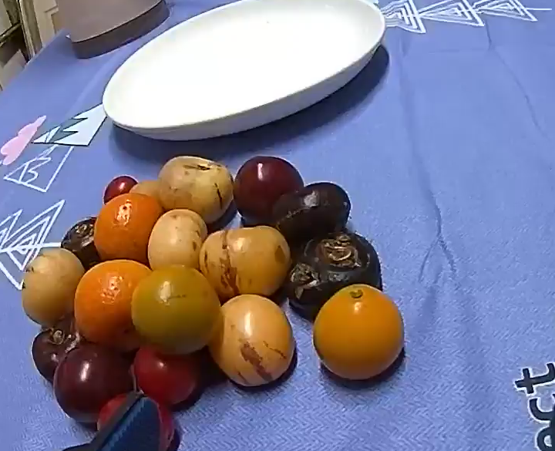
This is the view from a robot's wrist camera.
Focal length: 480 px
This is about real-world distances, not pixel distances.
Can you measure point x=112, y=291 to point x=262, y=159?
Approximately 110 millimetres.
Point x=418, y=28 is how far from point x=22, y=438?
Approximately 468 millimetres.
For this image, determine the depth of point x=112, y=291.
Approximately 215 millimetres.
